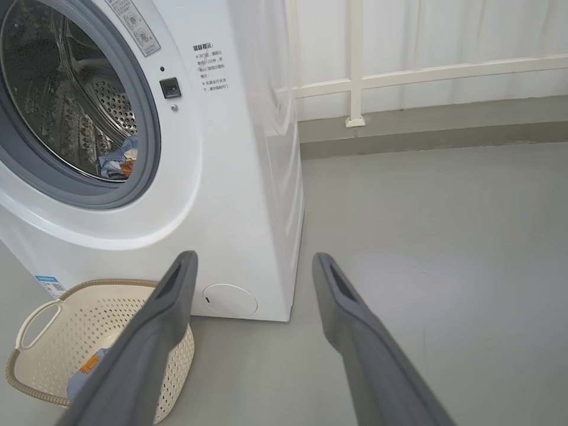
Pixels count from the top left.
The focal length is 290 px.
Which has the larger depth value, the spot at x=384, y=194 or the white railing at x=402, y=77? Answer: white railing at x=402, y=77
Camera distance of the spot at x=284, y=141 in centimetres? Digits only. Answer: 52.7
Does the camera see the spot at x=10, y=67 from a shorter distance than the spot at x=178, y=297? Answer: no
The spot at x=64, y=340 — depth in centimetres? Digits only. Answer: 51.9
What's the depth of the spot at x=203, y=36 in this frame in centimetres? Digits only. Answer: 28.4
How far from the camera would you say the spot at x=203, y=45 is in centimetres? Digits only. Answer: 29.0
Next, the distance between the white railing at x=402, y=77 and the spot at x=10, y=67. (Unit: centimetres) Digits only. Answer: 111.9
